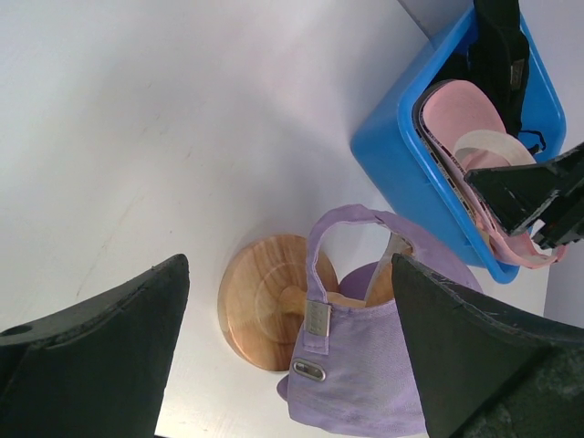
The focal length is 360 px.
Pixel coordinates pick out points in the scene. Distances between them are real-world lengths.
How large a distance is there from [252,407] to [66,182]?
11.67 inches

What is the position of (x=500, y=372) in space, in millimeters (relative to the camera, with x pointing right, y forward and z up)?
(42, 72, -31)

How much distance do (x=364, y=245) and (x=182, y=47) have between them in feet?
1.107

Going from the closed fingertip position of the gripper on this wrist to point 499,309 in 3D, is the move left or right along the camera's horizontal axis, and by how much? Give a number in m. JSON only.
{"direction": "right", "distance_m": 0.053}

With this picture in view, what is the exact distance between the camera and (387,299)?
0.215m

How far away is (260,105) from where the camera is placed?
42.7 centimetres

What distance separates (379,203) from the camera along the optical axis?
0.529 m

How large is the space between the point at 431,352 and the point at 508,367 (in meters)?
0.040

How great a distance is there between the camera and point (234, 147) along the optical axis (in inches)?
15.86

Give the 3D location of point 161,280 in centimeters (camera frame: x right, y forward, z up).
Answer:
(-4.4, 11.9, -2.0)

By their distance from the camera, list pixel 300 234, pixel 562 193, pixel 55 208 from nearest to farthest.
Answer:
1. pixel 562 193
2. pixel 55 208
3. pixel 300 234

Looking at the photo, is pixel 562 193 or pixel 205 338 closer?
pixel 562 193

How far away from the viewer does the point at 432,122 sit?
429 millimetres

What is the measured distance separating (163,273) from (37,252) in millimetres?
242

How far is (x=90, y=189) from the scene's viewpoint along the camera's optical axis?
1.048 feet

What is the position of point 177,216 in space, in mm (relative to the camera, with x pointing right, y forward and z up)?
(-119, 362, 3)

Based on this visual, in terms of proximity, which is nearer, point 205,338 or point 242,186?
point 205,338

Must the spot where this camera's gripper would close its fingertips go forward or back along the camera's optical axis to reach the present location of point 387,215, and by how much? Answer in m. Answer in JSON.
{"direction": "forward", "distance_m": 0.116}

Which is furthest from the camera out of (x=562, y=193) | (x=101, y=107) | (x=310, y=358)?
(x=101, y=107)

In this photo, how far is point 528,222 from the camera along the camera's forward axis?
0.288 m

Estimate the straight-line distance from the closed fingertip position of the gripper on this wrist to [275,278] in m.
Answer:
0.246

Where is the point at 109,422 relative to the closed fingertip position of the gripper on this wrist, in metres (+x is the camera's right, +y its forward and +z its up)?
(-0.043, -0.063, -0.031)

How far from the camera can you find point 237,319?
0.369 meters

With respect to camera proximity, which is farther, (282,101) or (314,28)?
(314,28)

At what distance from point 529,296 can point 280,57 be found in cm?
73.5

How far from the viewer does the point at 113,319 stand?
8.7 centimetres

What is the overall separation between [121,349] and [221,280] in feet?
0.967
